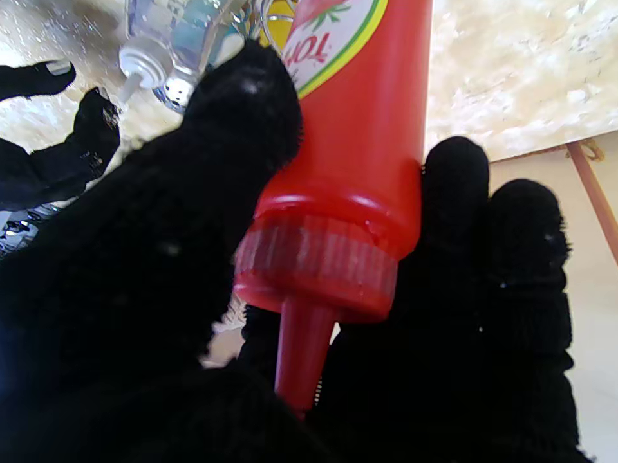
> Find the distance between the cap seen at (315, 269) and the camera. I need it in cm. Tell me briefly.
It's 8.6 cm away.
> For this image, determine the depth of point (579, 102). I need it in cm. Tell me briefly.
That's 26.9 cm.
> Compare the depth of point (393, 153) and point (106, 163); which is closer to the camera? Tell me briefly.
I'd say point (393, 153).
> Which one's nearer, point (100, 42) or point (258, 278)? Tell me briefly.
Point (258, 278), it seems.
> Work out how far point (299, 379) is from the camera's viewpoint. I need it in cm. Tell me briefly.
About 8.9 cm.
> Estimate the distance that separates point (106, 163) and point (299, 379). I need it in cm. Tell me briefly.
It comes to 25.8 cm.
